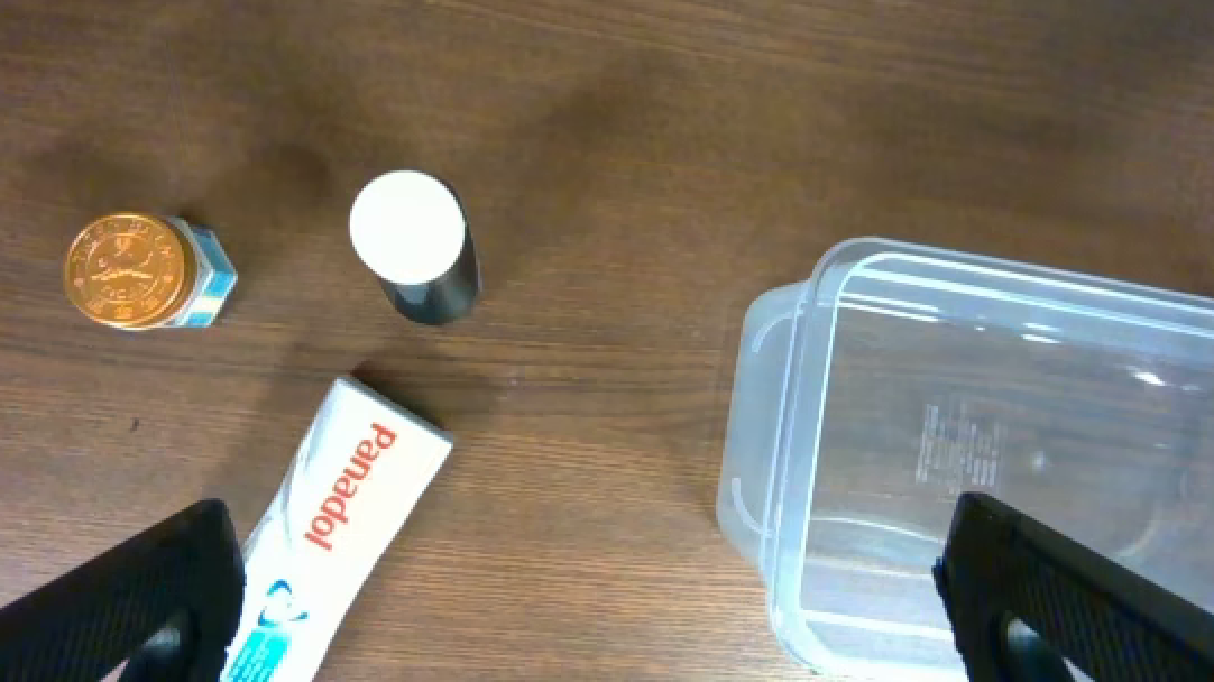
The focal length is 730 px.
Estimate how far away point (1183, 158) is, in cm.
35.9
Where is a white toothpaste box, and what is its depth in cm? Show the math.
Pixel: (375, 449)
Opposite edges: (265, 516), (366, 575)
Span in the image = √((366 - 265)² + (575 - 516)²) = 117 px
Physical span ≈ 4.2 cm
Depth = focal length × physical span / span in the image = 730 × 4.2 / 117 = 26.2 cm
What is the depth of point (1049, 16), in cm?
35.5
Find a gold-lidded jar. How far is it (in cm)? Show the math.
Pixel: (131, 265)
Opposite edges: (131, 214), (131, 328)
Span in the image = 328 - 214 = 114 px
Physical span ≈ 3.8 cm
Depth = focal length × physical span / span in the image = 730 × 3.8 / 114 = 24.3 cm
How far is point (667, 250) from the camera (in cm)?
31.9
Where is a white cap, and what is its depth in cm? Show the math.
Pixel: (405, 220)
Opposite edges: (351, 227), (465, 227)
Span in the image = 465 - 351 = 114 px
Physical span ≈ 3.0 cm
Depth = focal length × physical span / span in the image = 730 × 3.0 / 114 = 19.2 cm
